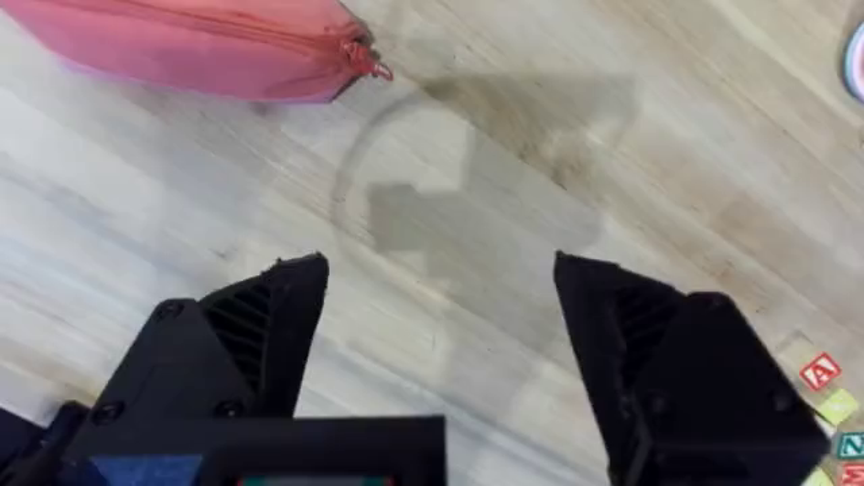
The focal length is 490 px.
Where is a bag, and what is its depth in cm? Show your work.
Location: (250, 49)
Edge pixels: (53, 50), (369, 50)
Apparent size = 369 - 53 = 316 px
Real size ≈ 20.4 cm
Distance = focal length × real size / apparent size = 490 × 20.4 / 316 = 31.6 cm
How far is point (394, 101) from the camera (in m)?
0.40
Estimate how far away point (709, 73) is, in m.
0.41
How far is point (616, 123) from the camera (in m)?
0.41
